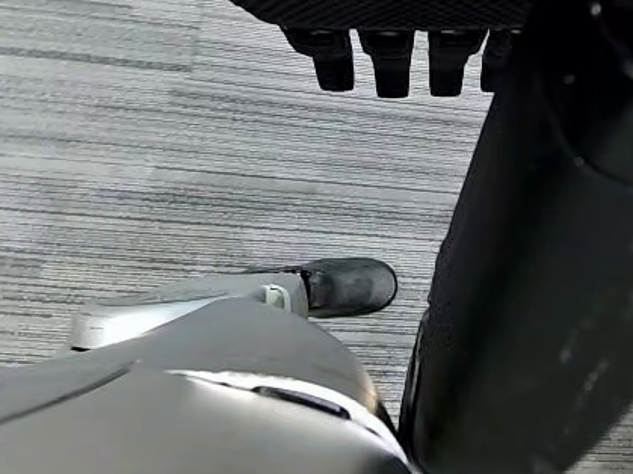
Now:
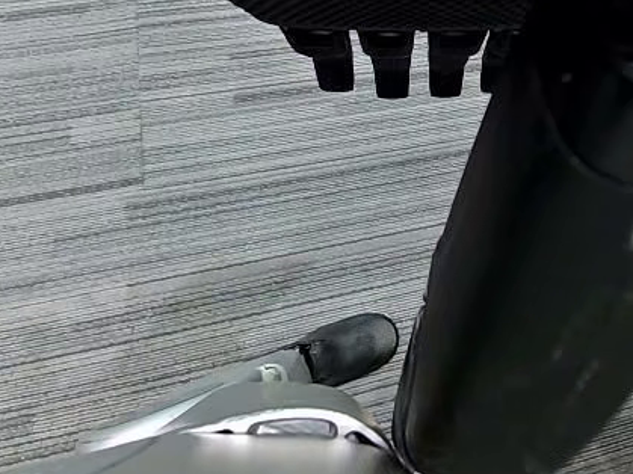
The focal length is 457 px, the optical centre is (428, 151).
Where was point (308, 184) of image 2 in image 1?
[347, 118]
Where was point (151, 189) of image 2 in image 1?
[197, 80]
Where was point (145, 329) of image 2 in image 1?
[162, 213]
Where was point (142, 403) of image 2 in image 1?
[144, 280]
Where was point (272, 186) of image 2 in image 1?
[312, 110]
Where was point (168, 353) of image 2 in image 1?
[178, 241]
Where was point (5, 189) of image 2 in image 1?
[61, 43]
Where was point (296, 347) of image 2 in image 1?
[298, 272]
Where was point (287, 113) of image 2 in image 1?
hidden
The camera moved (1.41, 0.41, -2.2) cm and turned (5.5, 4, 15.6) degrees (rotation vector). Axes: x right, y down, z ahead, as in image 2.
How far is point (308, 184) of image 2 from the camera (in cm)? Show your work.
Same point in image 1: (347, 118)
Lens distortion: small
Without the rotation = (347, 118) rotated by (-5.5, -4, -15.6) degrees = (314, 189)
Shift in x = 314 - 308 = 6 px, too small to triangulate
Estimated depth: about 61.9 cm
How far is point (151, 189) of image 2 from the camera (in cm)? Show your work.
Same point in image 1: (197, 80)
Lens distortion: small
Without the rotation = (197, 80) rotated by (-5.5, -4, -15.6) degrees = (152, 193)
Shift in y = 193 - 189 = 4 px, too small to triangulate
Estimated depth: about 59.7 cm
